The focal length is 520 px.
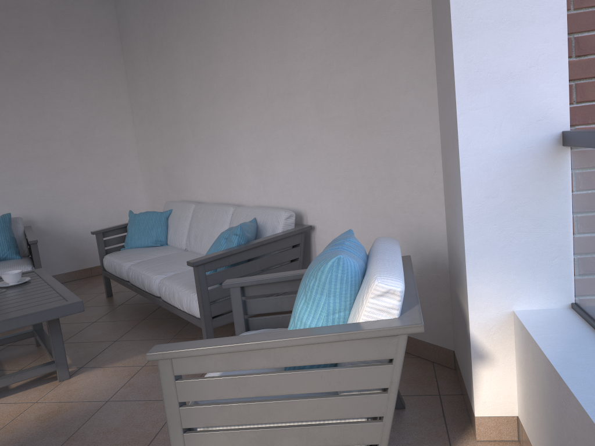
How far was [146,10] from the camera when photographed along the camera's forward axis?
4.77m

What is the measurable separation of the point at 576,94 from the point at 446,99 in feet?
1.50

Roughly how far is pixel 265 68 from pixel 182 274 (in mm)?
1437

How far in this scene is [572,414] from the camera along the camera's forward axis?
1249mm

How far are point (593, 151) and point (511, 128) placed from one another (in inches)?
11.0

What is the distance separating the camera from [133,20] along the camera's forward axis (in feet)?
16.6

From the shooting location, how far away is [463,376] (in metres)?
2.14

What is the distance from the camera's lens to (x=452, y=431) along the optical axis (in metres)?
1.98

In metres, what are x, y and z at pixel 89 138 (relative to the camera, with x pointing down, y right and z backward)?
(-0.88, -2.16, -5.37)

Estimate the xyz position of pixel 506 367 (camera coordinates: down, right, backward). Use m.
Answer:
(0.52, 0.75, -1.84)

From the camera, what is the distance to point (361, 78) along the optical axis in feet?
8.68

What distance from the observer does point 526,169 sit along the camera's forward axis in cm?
172

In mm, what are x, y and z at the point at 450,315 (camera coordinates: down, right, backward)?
(440, 724, -2445)

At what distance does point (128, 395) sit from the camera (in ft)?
8.50

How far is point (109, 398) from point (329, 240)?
1472 millimetres

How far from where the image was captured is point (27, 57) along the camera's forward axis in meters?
4.99

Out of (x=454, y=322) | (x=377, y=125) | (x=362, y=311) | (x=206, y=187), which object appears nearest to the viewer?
(x=362, y=311)

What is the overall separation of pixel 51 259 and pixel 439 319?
420 centimetres

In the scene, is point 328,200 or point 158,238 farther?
point 158,238

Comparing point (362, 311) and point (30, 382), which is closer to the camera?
point (362, 311)

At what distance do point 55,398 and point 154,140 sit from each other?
309 cm

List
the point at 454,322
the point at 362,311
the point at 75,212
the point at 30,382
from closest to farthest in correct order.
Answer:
the point at 362,311 → the point at 454,322 → the point at 30,382 → the point at 75,212

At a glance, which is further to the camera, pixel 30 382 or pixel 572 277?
pixel 30 382
